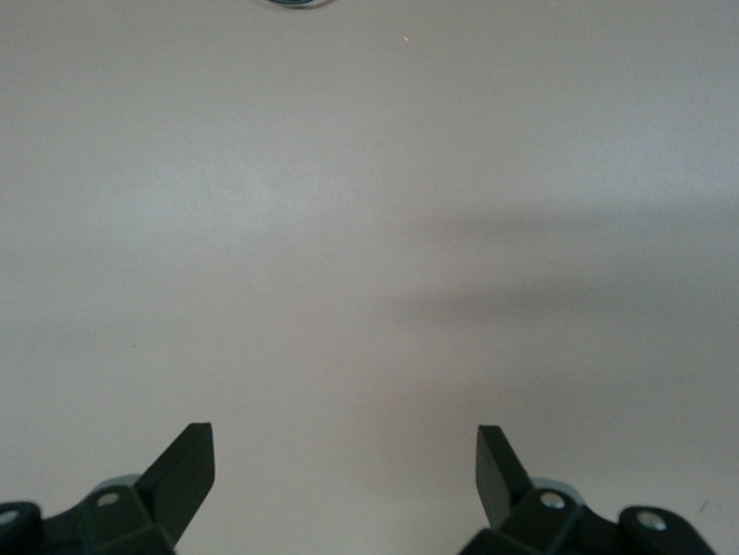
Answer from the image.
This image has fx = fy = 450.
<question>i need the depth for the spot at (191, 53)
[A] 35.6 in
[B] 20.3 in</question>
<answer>B</answer>
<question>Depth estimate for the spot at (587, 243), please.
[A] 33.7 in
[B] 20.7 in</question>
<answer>B</answer>
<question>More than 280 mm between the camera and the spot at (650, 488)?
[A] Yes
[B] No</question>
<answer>A</answer>
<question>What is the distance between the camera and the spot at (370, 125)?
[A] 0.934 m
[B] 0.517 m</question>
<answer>B</answer>
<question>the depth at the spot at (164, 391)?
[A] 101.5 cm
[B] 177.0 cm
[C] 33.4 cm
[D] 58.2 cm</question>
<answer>D</answer>
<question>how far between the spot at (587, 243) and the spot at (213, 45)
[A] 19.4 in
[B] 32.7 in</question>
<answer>A</answer>
